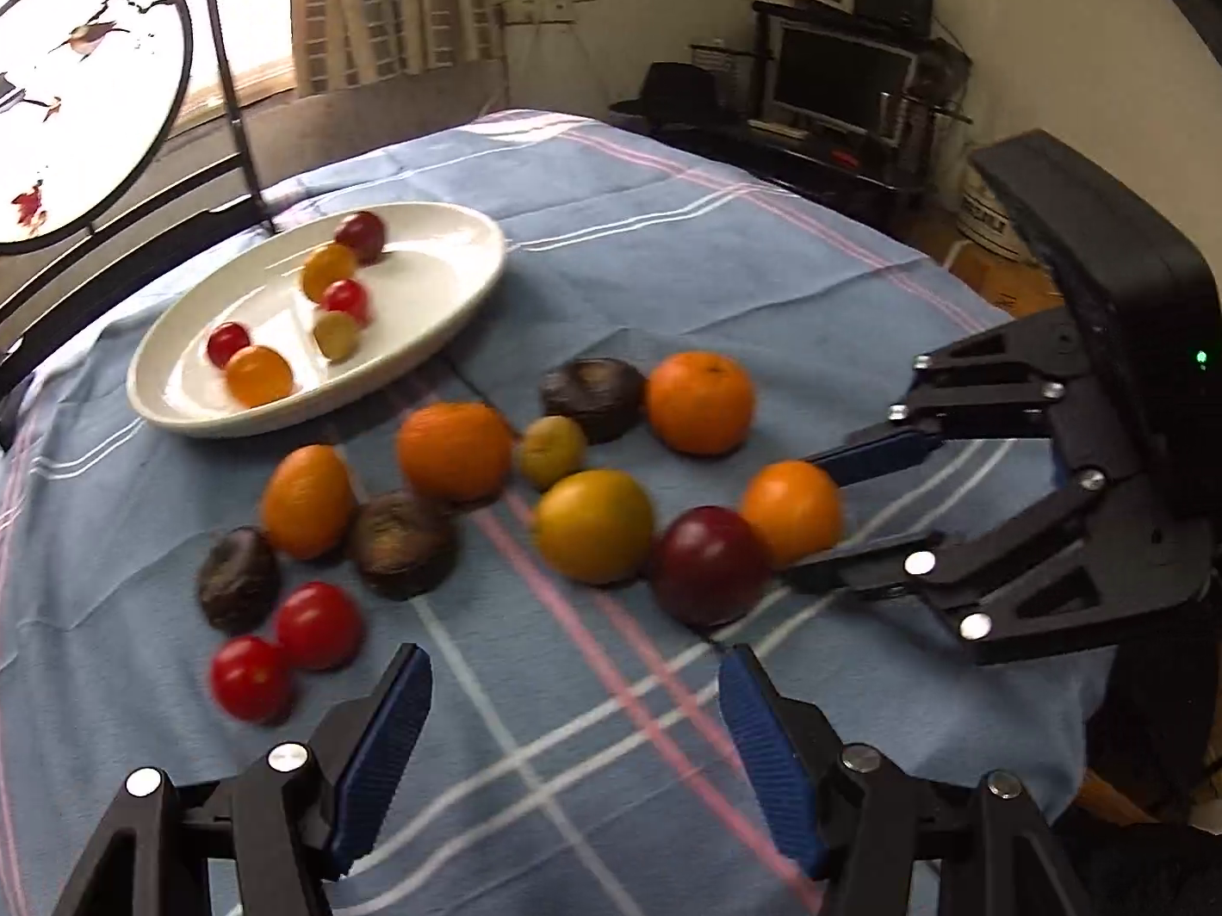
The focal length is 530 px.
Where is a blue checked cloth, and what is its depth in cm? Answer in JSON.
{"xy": [573, 893], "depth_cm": 11.8}
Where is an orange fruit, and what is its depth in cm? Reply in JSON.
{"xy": [698, 399], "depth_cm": 19.7}
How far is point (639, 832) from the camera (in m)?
0.129
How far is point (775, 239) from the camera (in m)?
0.347
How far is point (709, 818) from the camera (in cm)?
12.9
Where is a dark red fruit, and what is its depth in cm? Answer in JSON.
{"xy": [712, 570], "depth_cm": 15.3}
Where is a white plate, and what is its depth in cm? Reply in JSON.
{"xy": [444, 255], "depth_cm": 32.2}
